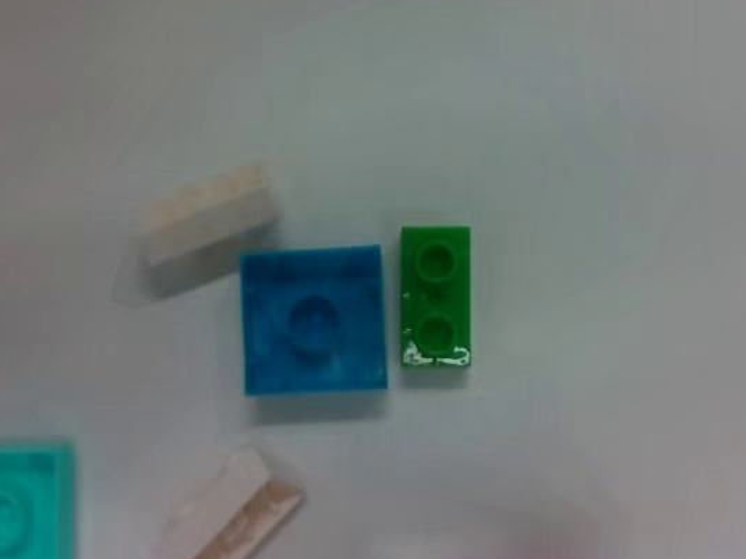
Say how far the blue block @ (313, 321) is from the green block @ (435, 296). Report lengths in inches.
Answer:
~1.1 in
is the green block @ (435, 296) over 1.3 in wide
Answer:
Nope
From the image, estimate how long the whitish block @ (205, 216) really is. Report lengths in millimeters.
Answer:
Maybe 30 mm.
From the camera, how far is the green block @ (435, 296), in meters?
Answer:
0.187 m, roughly.
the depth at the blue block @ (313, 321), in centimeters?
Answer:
The camera is 19.0 cm from the blue block @ (313, 321).
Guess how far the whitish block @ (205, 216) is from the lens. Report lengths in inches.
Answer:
The camera is 7.3 in from the whitish block @ (205, 216).
